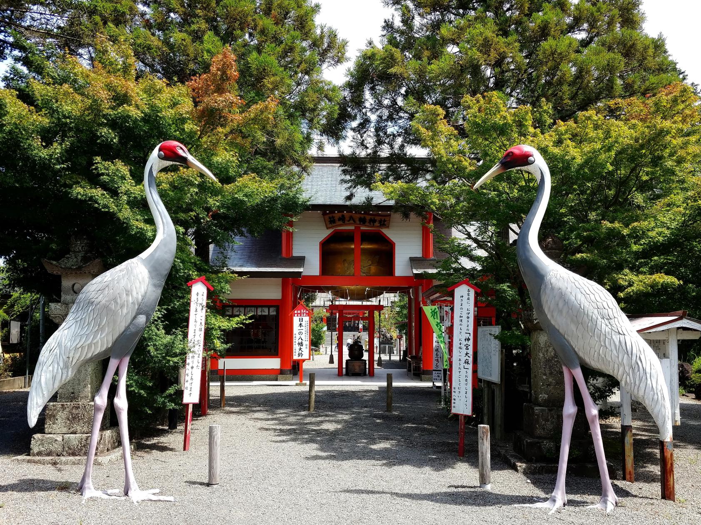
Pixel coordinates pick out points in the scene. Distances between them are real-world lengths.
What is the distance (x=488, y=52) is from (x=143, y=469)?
34.6 feet

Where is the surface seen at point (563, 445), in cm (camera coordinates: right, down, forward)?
(235, 202, 580)

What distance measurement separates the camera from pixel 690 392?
54.6ft

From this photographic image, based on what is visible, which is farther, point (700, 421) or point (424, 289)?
point (424, 289)

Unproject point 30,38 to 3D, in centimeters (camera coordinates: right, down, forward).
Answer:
(-686, -481, 1136)

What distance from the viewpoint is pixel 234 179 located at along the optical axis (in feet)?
37.6

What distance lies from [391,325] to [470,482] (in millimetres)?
36995

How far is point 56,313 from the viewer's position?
25.5 ft

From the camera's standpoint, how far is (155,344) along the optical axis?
8210 millimetres

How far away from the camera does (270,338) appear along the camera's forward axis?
62.7 ft

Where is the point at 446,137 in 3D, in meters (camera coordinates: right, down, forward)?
(1.87, -2.43, 10.24)

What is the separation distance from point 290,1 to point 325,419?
11243 millimetres

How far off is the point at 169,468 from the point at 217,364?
11542 millimetres

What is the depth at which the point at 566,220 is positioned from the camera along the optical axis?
324 inches

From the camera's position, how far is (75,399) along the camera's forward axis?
7679 mm

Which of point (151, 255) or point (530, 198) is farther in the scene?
point (530, 198)

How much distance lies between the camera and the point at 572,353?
5.88 m

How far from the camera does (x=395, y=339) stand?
160 feet

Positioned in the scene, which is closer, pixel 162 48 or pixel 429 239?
pixel 162 48

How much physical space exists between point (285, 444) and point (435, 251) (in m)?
12.4

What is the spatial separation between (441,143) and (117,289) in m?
6.28

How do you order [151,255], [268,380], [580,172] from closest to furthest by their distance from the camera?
[151,255], [580,172], [268,380]

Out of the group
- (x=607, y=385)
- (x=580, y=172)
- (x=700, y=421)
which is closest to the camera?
(x=580, y=172)
